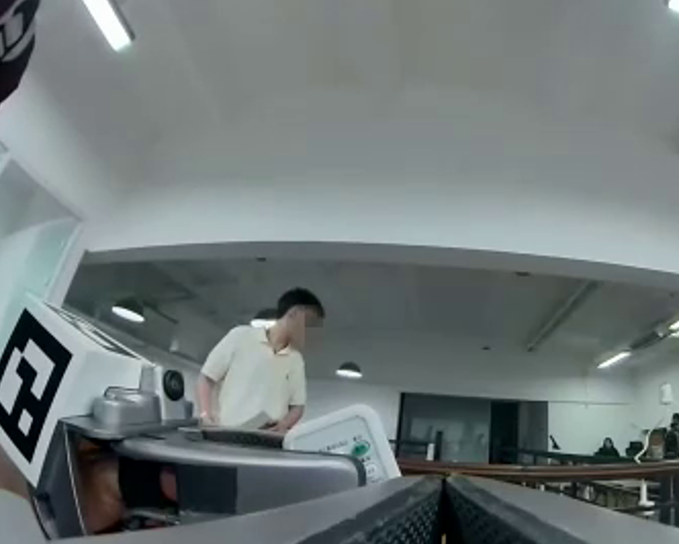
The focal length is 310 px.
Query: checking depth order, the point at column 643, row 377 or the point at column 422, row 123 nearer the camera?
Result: The point at column 422, row 123
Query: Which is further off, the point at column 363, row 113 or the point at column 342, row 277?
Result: The point at column 342, row 277
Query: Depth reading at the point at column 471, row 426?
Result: 5.33 meters
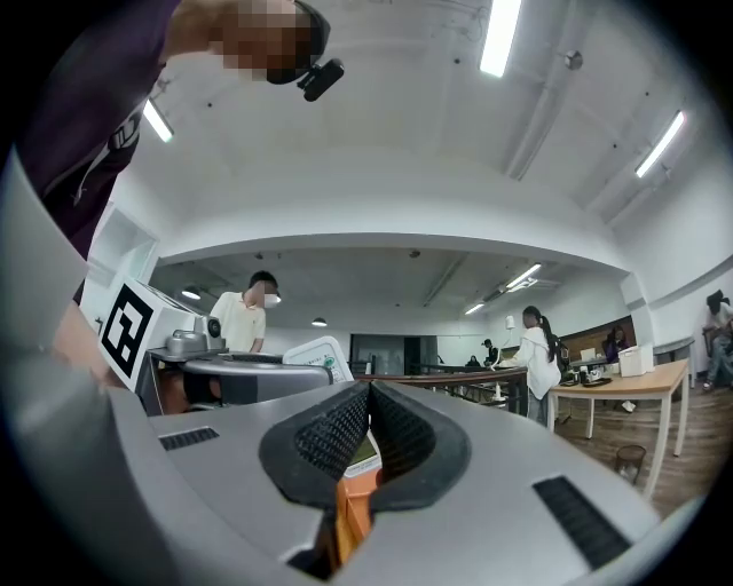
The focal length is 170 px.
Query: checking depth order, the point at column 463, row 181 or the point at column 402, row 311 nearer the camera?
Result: The point at column 463, row 181
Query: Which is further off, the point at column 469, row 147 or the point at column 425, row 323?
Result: The point at column 425, row 323
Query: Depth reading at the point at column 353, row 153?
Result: 2.12 meters
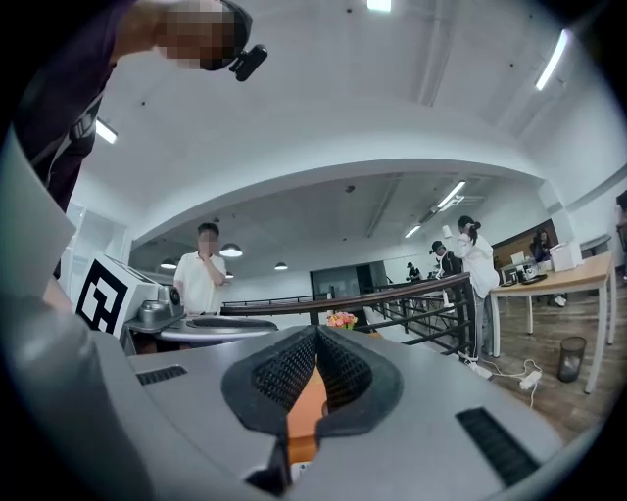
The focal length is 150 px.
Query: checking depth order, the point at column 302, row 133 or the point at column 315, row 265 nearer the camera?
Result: The point at column 302, row 133
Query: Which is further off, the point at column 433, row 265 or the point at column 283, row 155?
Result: The point at column 433, row 265
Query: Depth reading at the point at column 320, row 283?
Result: 6.05 meters
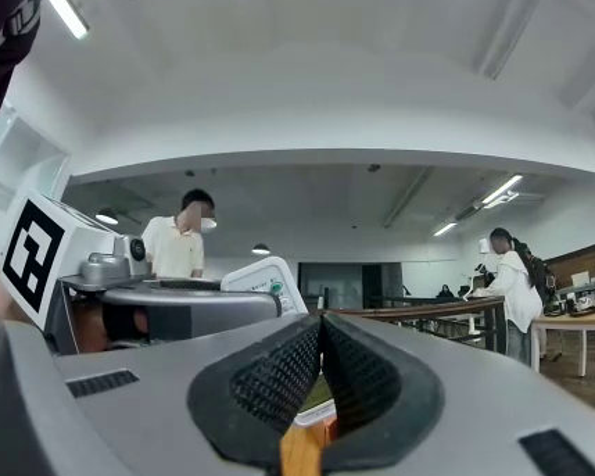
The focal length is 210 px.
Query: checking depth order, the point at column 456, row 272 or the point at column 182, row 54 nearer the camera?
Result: The point at column 182, row 54
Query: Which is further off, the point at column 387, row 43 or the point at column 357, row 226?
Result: The point at column 357, row 226
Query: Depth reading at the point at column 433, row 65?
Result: 1.70 meters
